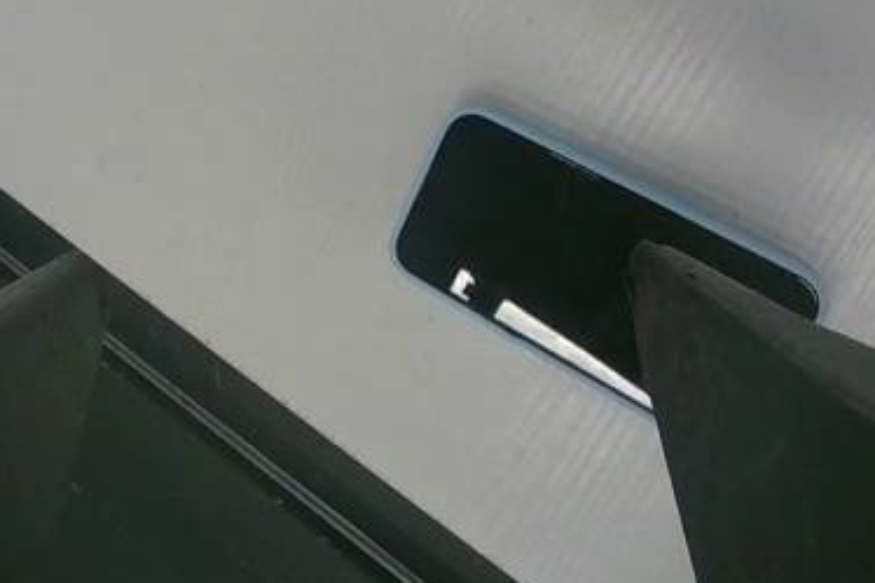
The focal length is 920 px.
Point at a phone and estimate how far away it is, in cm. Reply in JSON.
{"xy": [520, 228], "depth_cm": 34.1}
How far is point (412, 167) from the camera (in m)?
0.367
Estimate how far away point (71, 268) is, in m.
0.136
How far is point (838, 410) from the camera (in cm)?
8.3
